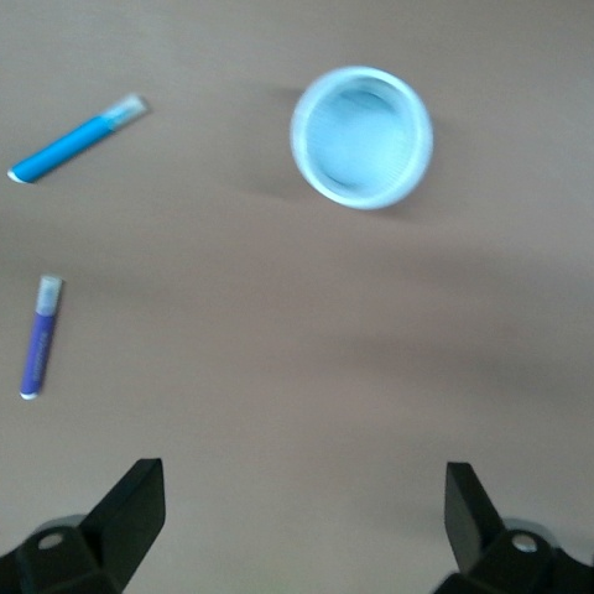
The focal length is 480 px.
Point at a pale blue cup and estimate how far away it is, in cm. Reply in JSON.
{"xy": [361, 129], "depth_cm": 40.1}
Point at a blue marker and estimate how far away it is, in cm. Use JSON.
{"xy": [131, 108], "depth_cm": 39.7}
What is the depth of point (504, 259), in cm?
44.5
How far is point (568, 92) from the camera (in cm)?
39.9
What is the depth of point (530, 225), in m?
0.435
